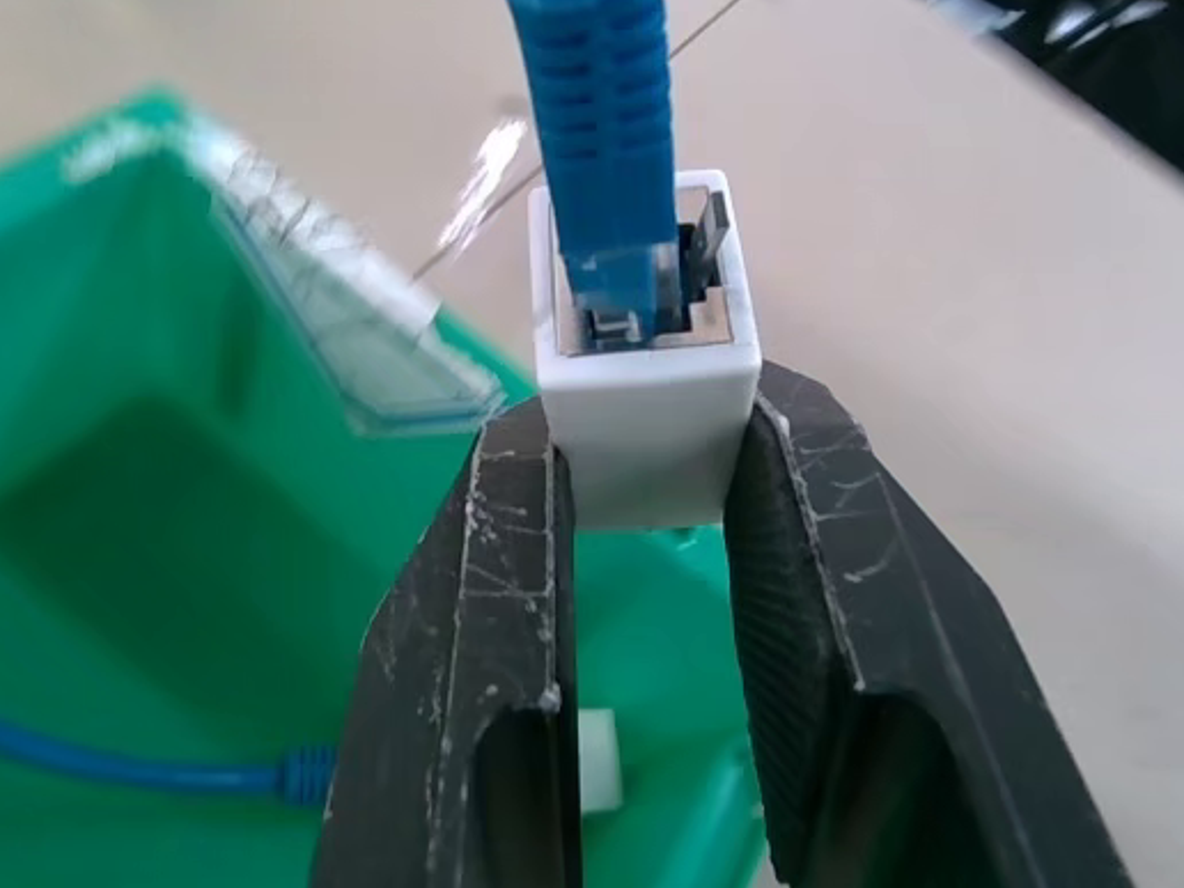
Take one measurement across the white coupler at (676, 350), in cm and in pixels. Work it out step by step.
Physical size ≈ 1.9 cm
Edges: (535, 366), (758, 341)
Apparent size = √((758 - 535)² + (366 - 341)²) = 224 px
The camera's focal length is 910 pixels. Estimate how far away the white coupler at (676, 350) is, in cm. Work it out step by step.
Depth = focal length · physical size / apparent size = 910 · 1.9 / 224 = 7.7 cm
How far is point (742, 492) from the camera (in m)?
0.08
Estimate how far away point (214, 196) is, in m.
0.16
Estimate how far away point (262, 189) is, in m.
0.16
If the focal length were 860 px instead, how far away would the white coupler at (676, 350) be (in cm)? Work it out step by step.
Depth = focal length · physical size / apparent size = 860 · 1.9 / 224 = 7.3 cm
